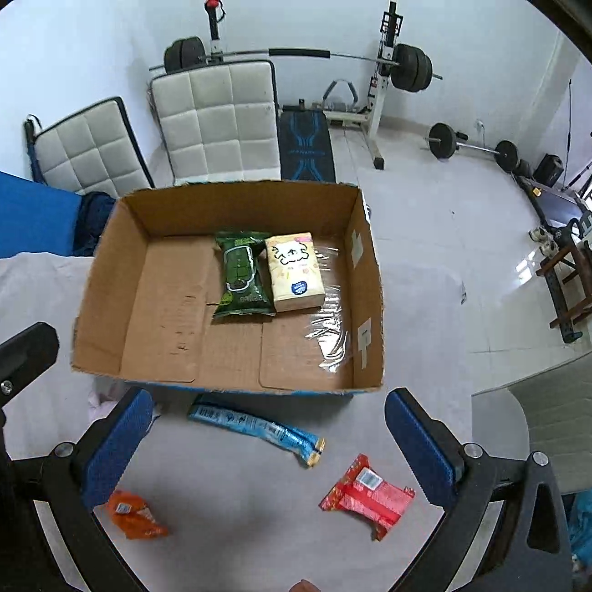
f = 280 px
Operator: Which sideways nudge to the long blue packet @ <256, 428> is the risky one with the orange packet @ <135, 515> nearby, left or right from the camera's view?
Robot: left
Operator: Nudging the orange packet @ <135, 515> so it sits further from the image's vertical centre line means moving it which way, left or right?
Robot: left
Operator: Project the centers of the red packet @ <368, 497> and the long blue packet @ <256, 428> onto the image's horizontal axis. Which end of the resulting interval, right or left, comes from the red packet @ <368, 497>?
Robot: right
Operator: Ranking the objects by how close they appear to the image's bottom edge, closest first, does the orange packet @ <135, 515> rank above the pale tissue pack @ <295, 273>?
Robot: yes
